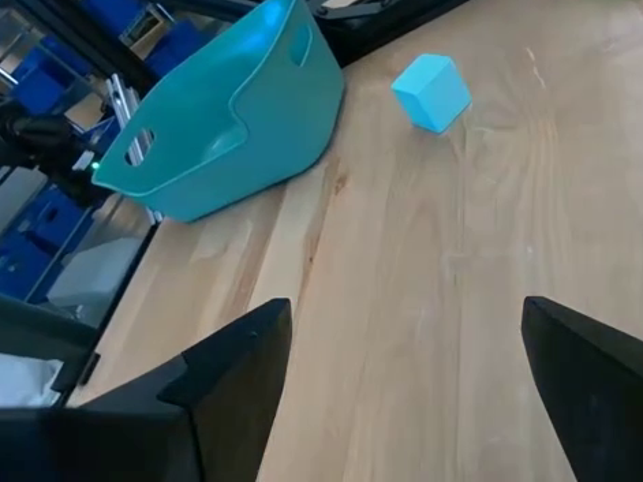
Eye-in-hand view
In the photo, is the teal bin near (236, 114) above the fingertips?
Yes

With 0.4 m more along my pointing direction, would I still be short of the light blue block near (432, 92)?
No

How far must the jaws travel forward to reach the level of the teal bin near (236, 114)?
Approx. 18.3 cm

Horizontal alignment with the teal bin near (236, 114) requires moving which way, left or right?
Left

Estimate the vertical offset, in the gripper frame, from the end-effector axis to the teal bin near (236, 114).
3.1 cm up

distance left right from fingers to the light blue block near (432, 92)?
2.6 cm to the right

